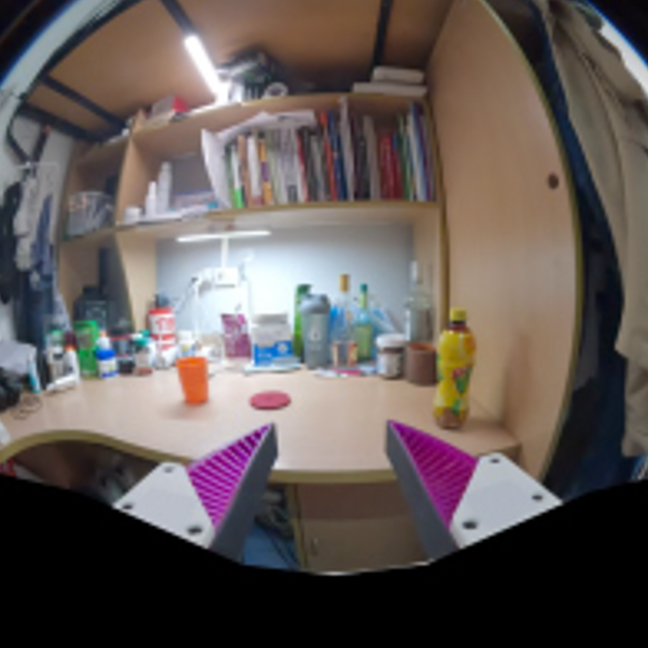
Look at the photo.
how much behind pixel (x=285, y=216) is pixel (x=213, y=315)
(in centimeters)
36.5
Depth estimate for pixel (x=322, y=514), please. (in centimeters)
53.7
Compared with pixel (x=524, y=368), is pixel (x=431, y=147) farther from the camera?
yes
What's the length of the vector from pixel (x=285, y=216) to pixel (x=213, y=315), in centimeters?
57.7
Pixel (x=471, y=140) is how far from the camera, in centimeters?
47.6
